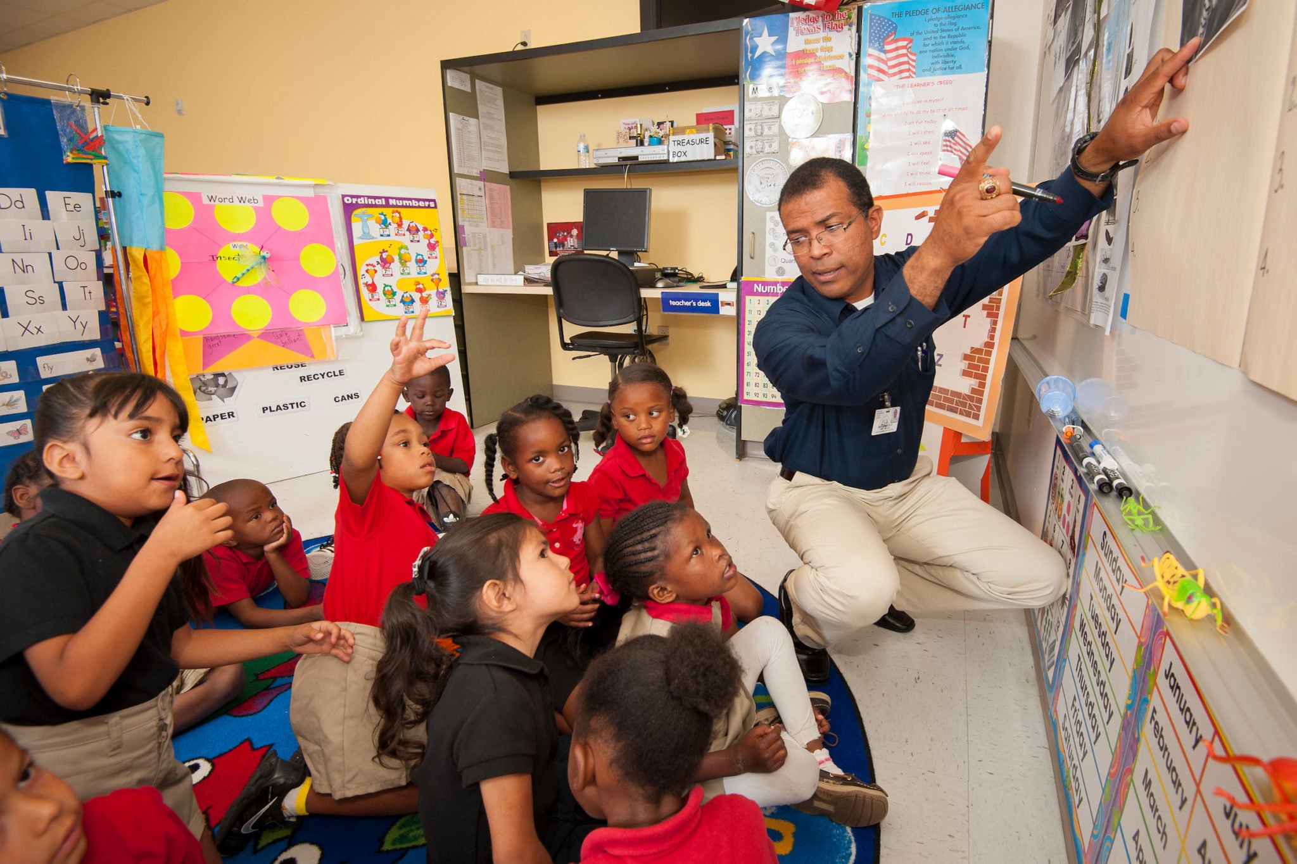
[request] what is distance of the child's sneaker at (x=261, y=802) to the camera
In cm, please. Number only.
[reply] 126
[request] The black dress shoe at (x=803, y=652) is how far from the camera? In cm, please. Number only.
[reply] 158
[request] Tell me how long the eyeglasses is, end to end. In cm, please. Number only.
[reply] 14
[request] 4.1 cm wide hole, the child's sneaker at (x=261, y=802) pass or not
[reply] no
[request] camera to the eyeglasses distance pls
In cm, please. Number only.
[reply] 138
